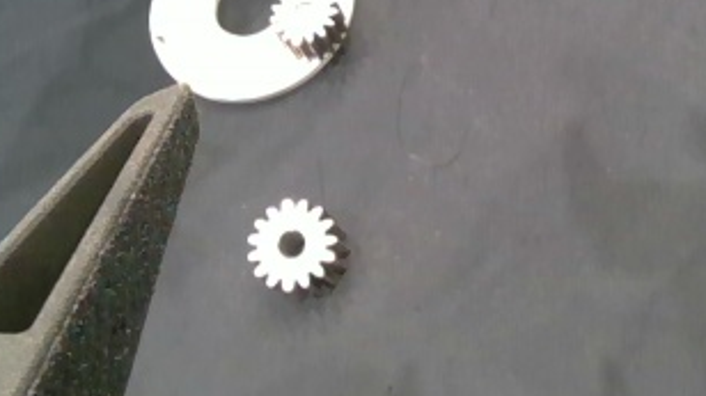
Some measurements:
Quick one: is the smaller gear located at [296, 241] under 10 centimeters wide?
Yes
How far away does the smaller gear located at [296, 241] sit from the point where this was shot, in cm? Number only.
41.6
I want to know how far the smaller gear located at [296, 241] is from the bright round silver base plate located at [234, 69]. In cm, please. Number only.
12.5
